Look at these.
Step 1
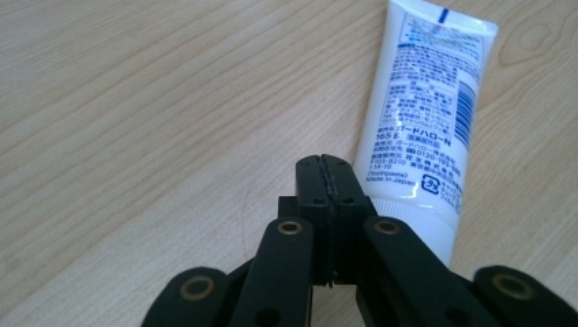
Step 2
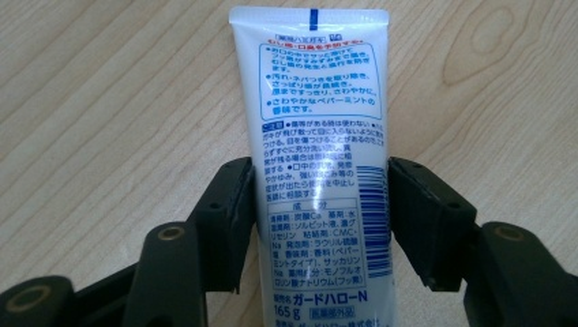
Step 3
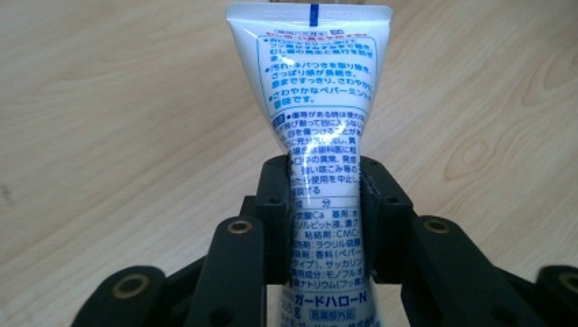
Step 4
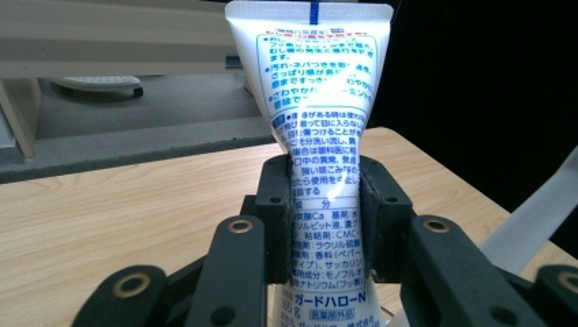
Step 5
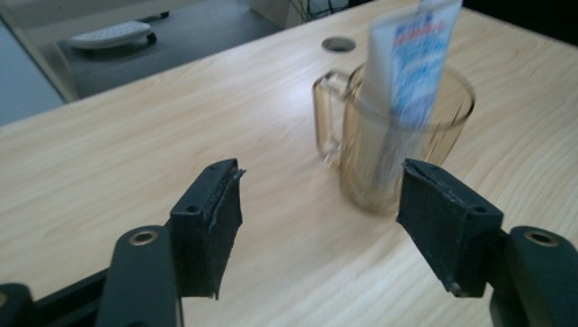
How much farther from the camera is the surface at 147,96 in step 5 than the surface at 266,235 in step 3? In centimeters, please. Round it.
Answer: 28 centimetres
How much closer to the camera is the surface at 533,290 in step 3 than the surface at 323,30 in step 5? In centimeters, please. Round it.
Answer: 39 centimetres
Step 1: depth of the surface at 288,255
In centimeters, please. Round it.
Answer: 6 centimetres
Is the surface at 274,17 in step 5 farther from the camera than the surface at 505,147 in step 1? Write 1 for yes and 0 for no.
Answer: 1
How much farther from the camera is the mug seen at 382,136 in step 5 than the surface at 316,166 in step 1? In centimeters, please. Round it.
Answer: 9 centimetres
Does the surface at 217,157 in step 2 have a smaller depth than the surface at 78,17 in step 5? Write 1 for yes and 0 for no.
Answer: 1
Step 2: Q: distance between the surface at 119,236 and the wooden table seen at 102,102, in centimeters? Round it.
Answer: 5 centimetres
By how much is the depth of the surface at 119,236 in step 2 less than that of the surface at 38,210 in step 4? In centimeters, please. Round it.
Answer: 16 centimetres
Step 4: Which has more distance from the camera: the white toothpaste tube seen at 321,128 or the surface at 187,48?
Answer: the surface at 187,48
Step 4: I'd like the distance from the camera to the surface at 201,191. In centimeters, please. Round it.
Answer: 33 centimetres
